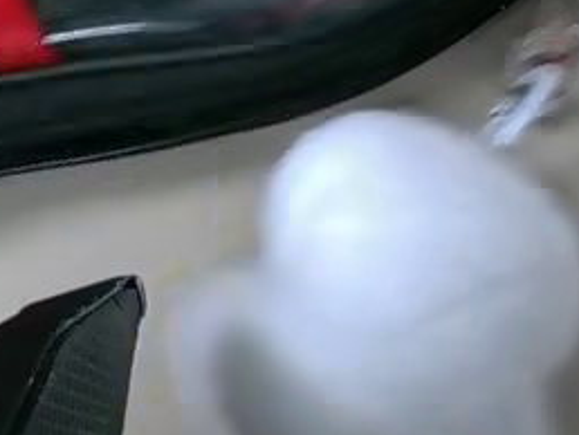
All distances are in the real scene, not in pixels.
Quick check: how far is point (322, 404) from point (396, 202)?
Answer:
Roughly 0.028m.
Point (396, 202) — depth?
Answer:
Roughly 0.117m.
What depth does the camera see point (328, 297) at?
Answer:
Roughly 0.112m.
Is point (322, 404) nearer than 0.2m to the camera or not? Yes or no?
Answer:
Yes.
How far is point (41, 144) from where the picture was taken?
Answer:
Roughly 0.166m.
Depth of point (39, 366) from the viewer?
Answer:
Roughly 0.076m.
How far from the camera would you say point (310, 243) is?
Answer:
Roughly 0.116m.
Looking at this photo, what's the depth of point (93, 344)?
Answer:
Roughly 0.088m.
